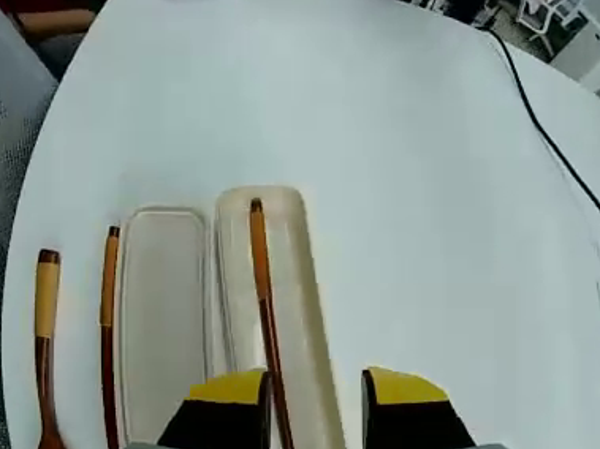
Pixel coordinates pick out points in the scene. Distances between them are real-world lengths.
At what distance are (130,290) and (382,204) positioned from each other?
0.608ft

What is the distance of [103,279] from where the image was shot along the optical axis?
0.578 ft

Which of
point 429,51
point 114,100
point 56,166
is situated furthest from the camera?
point 429,51

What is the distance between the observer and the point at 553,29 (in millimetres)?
2253

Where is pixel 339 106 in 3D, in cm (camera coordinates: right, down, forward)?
(3.4, -10.3, 28.0)

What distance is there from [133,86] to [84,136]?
62 millimetres

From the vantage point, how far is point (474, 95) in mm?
351

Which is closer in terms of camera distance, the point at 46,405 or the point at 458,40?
the point at 46,405

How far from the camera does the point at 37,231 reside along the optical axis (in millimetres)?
177

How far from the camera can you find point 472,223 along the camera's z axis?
0.867ft

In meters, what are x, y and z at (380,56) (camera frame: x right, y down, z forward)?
(0.089, -0.187, 0.331)

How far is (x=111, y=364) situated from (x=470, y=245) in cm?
27.6

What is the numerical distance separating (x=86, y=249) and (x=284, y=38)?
26.7 cm

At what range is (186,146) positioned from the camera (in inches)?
9.02

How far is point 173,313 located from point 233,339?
38 millimetres

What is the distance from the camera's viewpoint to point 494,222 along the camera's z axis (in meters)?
0.27

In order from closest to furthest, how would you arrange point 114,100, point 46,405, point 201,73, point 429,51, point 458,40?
point 46,405
point 114,100
point 201,73
point 429,51
point 458,40

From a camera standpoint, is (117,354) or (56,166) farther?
(56,166)

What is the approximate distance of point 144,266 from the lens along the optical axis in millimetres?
189

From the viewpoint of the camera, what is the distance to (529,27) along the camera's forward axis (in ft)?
5.16

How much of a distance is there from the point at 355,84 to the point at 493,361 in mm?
274

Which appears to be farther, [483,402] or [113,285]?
[483,402]

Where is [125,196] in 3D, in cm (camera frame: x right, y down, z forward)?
(-11.7, -1.9, 20.3)
